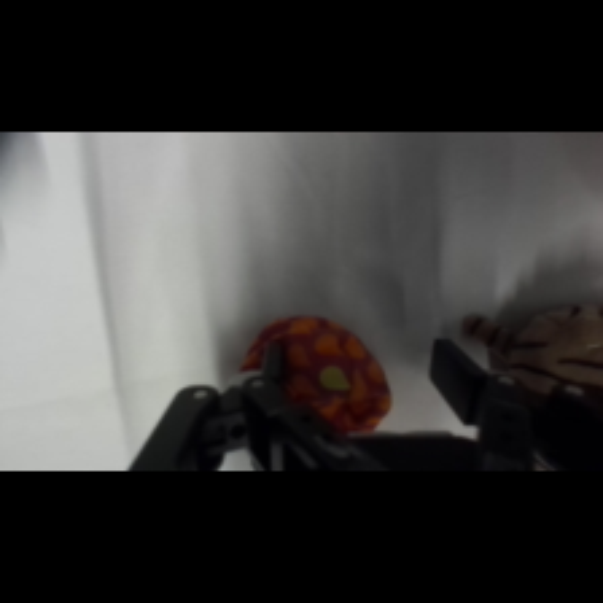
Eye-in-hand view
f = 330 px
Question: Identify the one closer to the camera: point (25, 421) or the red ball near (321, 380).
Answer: the red ball near (321, 380)

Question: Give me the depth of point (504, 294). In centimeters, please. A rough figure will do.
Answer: 17 centimeters

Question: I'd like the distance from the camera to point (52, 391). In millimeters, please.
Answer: 188 millimeters

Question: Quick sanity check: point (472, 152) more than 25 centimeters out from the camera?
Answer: no

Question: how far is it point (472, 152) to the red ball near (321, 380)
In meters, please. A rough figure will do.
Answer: 0.13 meters

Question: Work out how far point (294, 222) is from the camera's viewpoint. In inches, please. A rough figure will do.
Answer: 7 inches

